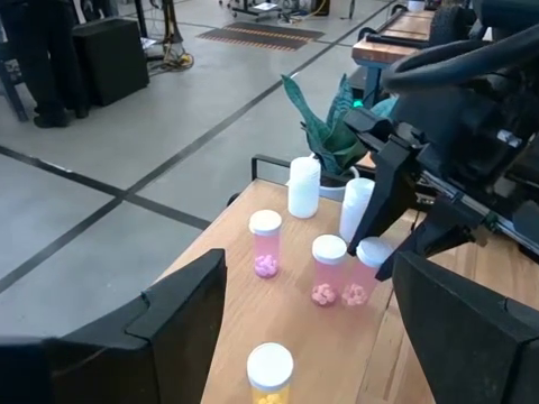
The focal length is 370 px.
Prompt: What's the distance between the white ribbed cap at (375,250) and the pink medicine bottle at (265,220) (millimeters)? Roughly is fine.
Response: 92 mm.

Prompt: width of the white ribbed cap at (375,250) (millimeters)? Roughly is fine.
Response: 23 mm.

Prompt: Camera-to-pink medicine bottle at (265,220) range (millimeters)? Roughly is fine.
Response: 304 mm.

